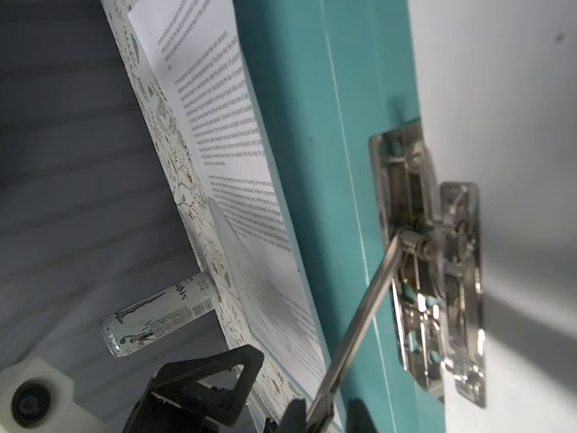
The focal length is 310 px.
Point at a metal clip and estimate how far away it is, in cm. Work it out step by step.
Location: (436, 283)
Edges: (417, 121), (451, 373)
Size in pixels = √((451 − 417)² + (373 − 121)²) = 254 px
Physical size ≈ 7.7 cm
Distance from the camera = focal length × physical size / size in pixels = 310 × 7.7 / 254 = 9.4 cm
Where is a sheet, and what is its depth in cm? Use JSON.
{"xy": [181, 16], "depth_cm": 18.8}
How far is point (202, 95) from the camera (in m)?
0.211
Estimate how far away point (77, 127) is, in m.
0.433
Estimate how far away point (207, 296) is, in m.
0.455
